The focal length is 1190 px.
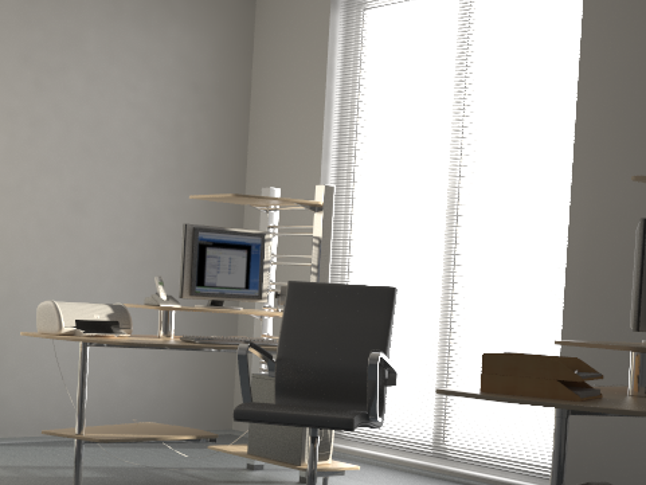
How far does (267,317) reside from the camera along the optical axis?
259 inches

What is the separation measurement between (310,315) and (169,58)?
10.6ft

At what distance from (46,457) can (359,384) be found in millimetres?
2411

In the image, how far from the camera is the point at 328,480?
19.4ft

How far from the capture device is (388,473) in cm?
669

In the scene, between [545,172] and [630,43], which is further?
[545,172]

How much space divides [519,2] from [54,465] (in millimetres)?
3579

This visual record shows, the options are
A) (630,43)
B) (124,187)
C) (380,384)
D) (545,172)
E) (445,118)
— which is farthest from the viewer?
(124,187)

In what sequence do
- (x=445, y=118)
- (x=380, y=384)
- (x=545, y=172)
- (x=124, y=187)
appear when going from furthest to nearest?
(x=124, y=187)
(x=445, y=118)
(x=545, y=172)
(x=380, y=384)

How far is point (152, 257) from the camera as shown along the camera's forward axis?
25.4ft

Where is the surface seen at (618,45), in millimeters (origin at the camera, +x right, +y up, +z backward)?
(1454, 967, -5920)

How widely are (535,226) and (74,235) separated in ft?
9.41

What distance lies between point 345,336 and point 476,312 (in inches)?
67.8

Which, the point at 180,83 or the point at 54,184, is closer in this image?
the point at 54,184

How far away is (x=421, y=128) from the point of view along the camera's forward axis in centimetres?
708

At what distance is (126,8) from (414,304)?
2619 millimetres

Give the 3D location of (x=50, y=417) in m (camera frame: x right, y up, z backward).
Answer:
(-1.67, -1.07, -7.28)

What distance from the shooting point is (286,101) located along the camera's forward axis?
313 inches

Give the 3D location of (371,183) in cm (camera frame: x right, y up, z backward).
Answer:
(30, 37, -752)

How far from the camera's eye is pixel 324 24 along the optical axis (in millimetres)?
7694

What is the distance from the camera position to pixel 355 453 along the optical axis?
717 centimetres

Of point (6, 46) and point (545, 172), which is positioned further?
point (6, 46)

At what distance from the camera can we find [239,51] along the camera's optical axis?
8.19 meters
